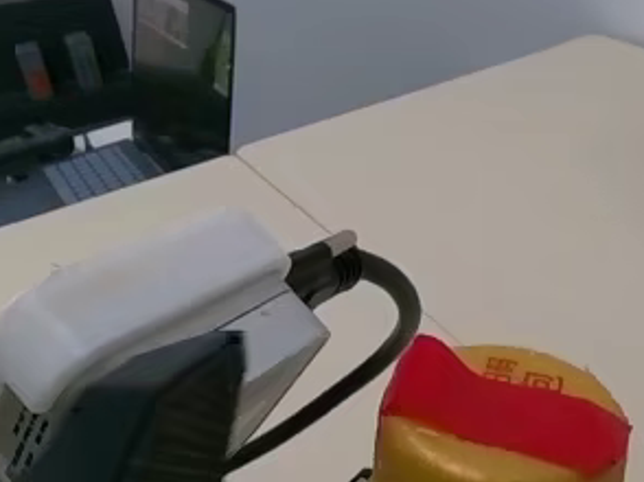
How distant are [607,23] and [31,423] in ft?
2.513

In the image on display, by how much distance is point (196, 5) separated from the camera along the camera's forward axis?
868 millimetres

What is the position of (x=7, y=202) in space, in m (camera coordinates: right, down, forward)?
(-0.325, -0.039, 0.941)

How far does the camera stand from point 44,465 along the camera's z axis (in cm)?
7.0

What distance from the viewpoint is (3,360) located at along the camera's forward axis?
0.112 meters

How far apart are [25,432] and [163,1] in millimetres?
857

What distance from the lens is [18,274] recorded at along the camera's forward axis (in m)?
0.565

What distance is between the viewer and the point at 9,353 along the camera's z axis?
111 millimetres

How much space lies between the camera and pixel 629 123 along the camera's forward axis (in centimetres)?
62.6

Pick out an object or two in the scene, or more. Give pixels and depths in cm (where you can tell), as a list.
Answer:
- laptop [176, 33]: 90.9 cm
- red band [496, 408]

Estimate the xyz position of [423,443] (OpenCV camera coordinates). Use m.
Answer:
(0.011, 0.022, 0.094)

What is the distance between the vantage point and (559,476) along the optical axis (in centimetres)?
8.2

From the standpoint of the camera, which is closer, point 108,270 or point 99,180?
point 108,270

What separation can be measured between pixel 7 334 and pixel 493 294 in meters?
0.377

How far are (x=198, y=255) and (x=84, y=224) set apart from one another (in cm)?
51.4

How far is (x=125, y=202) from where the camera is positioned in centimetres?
63.4
